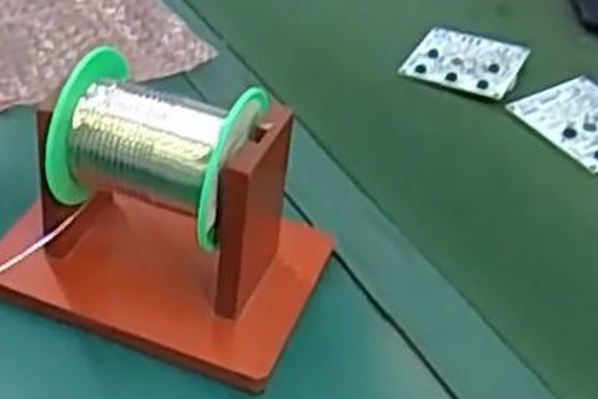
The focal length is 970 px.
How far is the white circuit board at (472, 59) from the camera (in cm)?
63.4
